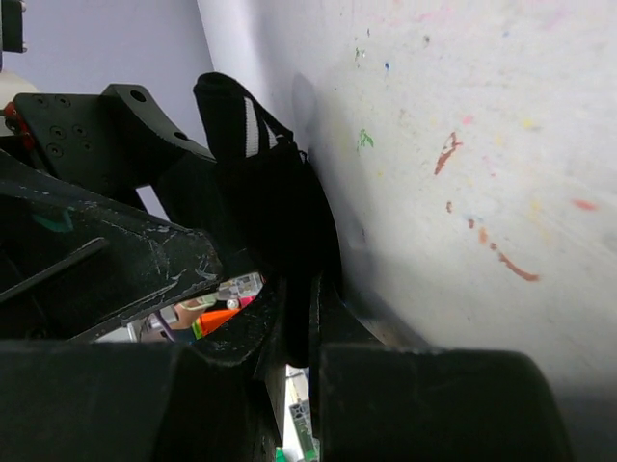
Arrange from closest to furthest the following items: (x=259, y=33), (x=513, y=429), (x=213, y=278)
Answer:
1. (x=513, y=429)
2. (x=213, y=278)
3. (x=259, y=33)

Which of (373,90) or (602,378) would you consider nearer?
(602,378)

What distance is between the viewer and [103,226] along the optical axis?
0.346 ft

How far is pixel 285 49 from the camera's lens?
13.0cm

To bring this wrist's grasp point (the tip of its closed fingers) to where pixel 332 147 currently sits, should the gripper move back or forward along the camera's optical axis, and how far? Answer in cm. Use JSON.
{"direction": "back", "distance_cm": 3.9}

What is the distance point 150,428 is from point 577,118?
4.6cm

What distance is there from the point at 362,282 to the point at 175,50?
0.618m

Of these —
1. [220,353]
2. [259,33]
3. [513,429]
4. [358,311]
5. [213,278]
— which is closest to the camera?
[513,429]

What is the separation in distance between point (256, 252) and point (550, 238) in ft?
0.323

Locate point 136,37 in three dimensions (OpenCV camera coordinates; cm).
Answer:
(-27.7, -29.6, 57.6)

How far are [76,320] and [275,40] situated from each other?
4.74 inches

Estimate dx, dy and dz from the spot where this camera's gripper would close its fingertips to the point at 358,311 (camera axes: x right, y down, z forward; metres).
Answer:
(0.020, 0.011, -0.016)

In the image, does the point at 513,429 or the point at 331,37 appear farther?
the point at 331,37

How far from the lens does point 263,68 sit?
0.598ft

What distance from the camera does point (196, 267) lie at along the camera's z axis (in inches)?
3.92

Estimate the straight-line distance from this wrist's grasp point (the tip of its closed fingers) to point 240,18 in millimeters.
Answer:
157

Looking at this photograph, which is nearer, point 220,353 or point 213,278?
point 220,353

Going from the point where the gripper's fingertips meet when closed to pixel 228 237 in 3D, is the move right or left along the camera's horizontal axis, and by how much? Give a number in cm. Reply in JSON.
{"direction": "left", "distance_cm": 3.5}

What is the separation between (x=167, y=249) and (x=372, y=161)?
0.058 m

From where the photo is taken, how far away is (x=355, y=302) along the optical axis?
13.3 cm

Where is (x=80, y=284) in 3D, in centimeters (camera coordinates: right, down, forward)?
(-7.3, 1.7, 11.6)

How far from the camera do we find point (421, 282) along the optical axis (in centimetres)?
7.7

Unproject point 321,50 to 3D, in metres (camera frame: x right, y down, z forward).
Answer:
(0.001, -0.046, 0.096)

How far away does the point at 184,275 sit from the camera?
0.101m

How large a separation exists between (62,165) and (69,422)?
16.1 cm

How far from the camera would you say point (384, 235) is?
90 millimetres

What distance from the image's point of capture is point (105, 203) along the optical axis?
10.7 cm
